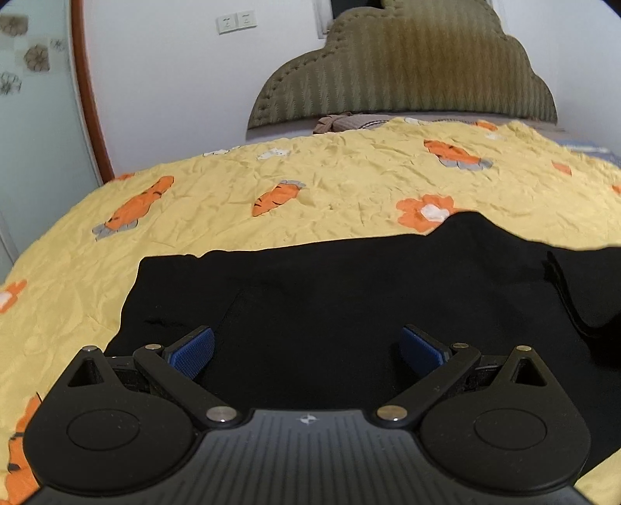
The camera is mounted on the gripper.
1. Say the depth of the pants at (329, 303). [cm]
The depth is 18.3cm.
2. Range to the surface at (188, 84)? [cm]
Its depth is about 107.3cm.
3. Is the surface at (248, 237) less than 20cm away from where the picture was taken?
No.
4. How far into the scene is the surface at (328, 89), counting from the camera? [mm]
Roughly 1173mm from the viewpoint.
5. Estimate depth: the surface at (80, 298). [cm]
23.6cm, roughly.
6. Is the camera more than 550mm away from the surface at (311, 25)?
Yes.
